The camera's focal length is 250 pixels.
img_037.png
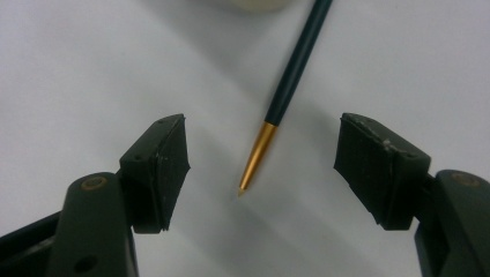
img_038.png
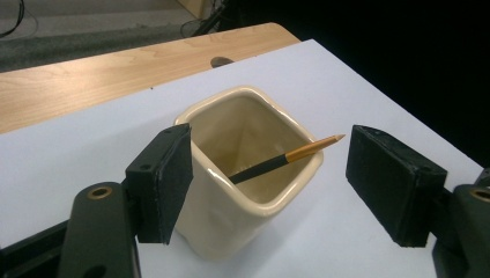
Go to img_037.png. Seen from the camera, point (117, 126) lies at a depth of 0.137 m.
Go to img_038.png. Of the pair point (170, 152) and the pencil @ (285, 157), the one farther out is the pencil @ (285, 157).
